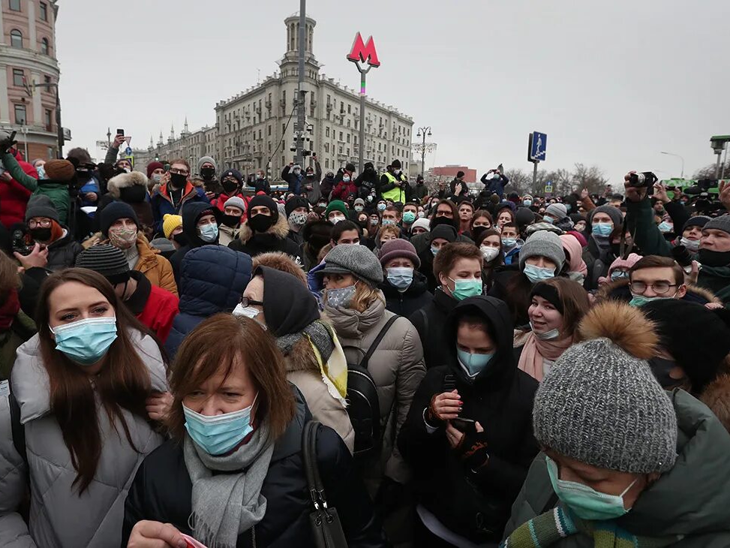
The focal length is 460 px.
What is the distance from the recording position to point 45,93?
50.5m

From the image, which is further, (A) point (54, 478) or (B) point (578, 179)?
(B) point (578, 179)

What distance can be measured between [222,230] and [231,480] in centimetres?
536

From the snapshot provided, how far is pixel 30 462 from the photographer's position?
1.94 meters

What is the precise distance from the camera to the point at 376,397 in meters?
2.75

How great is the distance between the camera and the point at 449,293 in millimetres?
4075

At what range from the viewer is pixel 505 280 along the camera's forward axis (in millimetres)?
4604

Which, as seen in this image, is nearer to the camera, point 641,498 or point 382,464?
point 641,498

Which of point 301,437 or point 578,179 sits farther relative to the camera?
point 578,179

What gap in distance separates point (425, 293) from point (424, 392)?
6.93ft

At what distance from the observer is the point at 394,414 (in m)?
3.26

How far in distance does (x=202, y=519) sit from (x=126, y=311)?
1.27m

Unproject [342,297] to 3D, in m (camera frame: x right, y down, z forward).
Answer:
(-0.17, 0.18, 3.44)

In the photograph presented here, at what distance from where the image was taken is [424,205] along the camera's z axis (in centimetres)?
1400

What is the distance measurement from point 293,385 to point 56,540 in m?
1.23

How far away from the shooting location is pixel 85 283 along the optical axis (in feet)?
7.51

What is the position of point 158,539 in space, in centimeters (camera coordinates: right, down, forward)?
(-69, 89, 151)

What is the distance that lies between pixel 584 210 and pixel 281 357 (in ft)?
39.5

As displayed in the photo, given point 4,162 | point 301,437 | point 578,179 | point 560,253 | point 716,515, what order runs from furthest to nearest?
point 578,179 → point 4,162 → point 560,253 → point 301,437 → point 716,515

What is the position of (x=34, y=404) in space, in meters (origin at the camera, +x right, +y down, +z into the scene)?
(-1.41, 0.56, 1.89)

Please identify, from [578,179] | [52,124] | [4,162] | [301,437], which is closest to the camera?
[301,437]

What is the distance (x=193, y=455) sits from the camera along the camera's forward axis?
185 cm

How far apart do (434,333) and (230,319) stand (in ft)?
7.18
